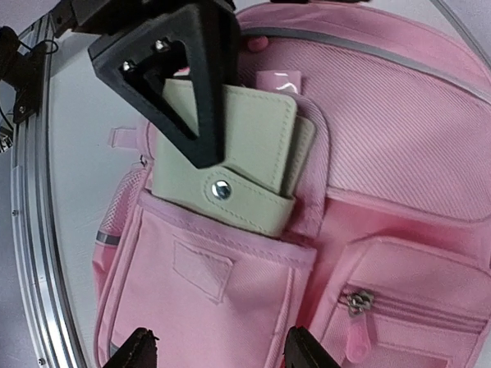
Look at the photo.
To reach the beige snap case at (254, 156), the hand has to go right.
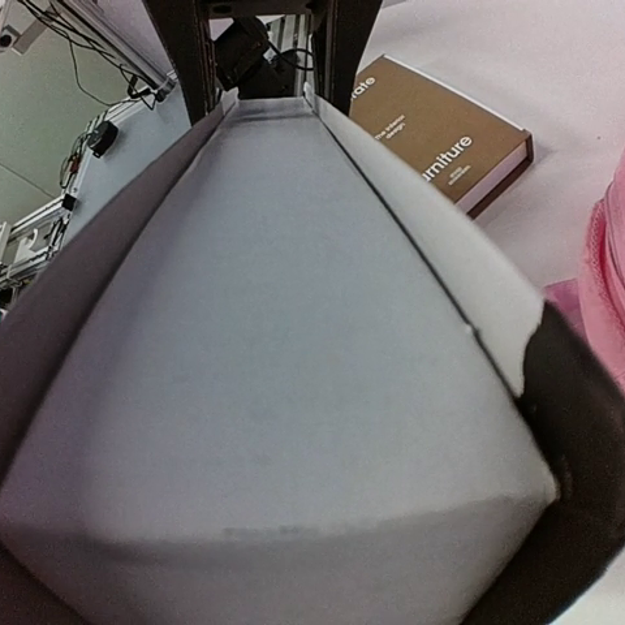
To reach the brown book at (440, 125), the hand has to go right.
